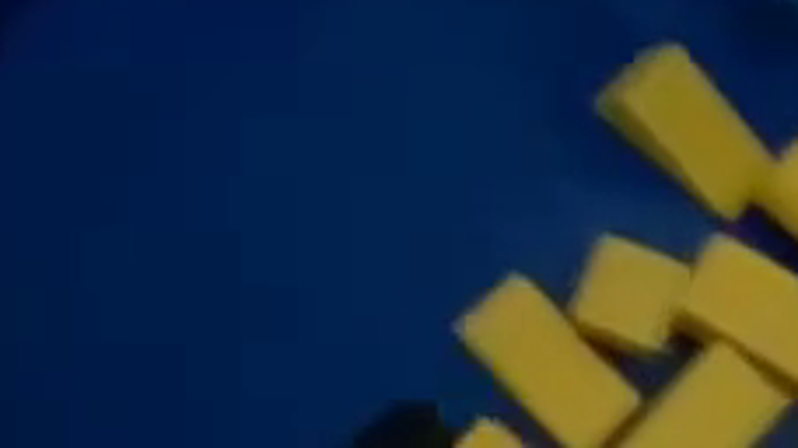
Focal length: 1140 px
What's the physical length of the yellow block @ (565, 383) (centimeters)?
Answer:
Around 6.2 centimeters long.
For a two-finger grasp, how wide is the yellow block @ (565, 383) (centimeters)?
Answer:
roughly 2.9 centimeters
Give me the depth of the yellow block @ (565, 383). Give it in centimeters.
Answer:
Close to 37.8 centimeters.
